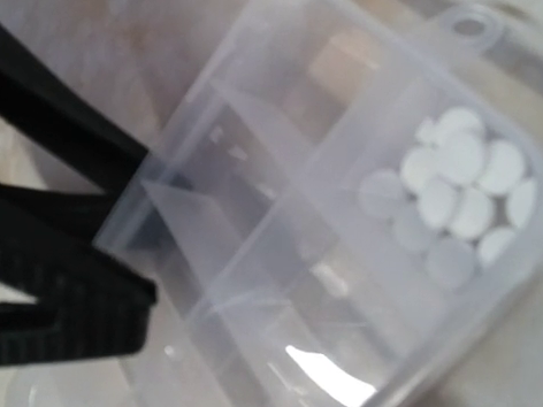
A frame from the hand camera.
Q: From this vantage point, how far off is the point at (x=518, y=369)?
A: around 0.083m
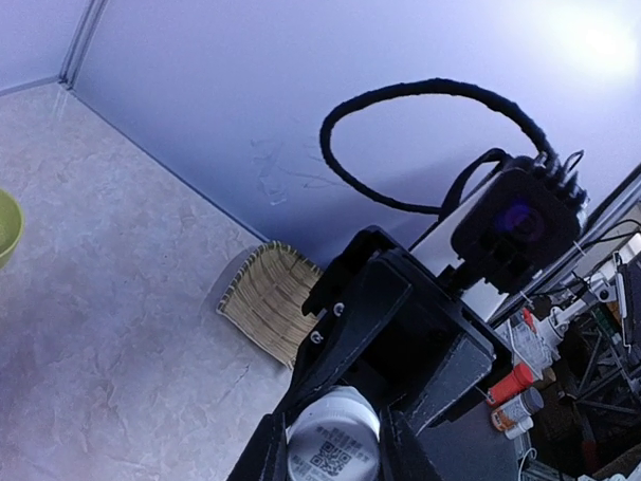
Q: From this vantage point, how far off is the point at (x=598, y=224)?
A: around 0.560m
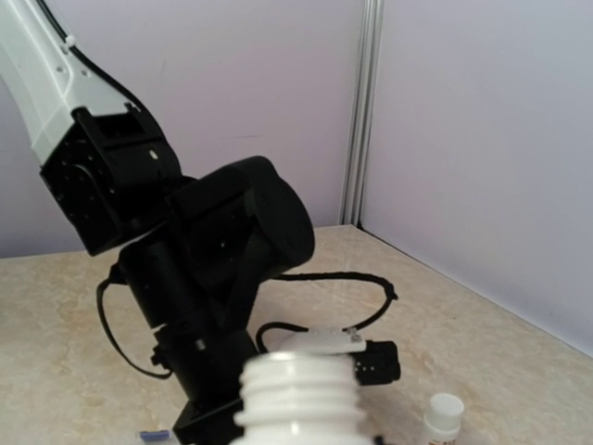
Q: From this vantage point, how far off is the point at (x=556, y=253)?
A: around 0.616m
